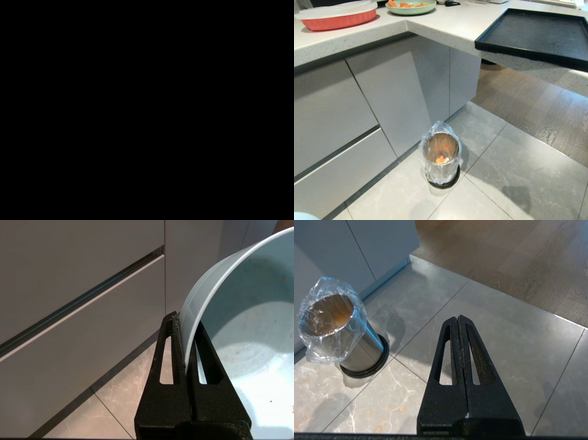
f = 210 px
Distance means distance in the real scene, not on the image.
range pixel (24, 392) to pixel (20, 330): 18 centimetres
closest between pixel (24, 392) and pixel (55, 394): pixel (24, 392)
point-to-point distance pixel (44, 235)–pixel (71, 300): 14 centimetres
